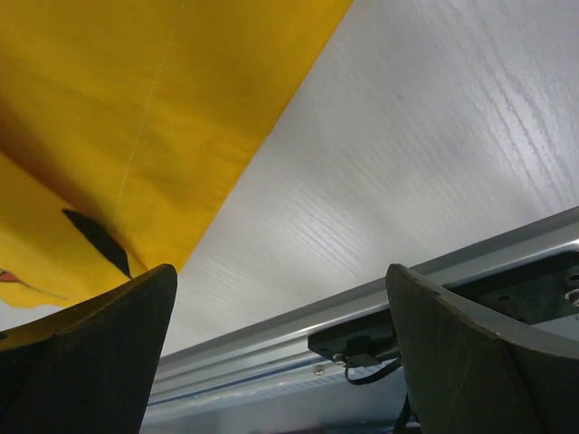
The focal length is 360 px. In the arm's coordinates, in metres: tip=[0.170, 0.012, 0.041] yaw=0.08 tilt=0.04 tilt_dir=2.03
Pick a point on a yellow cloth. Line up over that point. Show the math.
Yellow cloth: pixel (139, 106)
Going straight down, the gripper lands at: (282, 206)
Gap right in the image ≈ -0.052 m
Gap up in the image ≈ 0.055 m
Image right, in the arm's axes = (cos(yaw), sin(yaw)) = (cos(0.08), sin(0.08)) = (0.997, 0.080)
Image up, in the arm's axes = (-sin(yaw), cos(yaw)) = (-0.080, 0.997)
Move = gap right × image right + gap up × image up = -0.052 × (0.997, 0.080) + 0.055 × (-0.080, 0.997) = (-0.056, 0.051) m
Goal = tip + move = (0.170, 0.012) + (-0.056, 0.051) = (0.114, 0.063) m
Distance to move = √((-0.056)² + 0.051²) = 0.076 m
Lined up to begin with (within 0.02 m)? 0.076 ≥ 0.02, so no
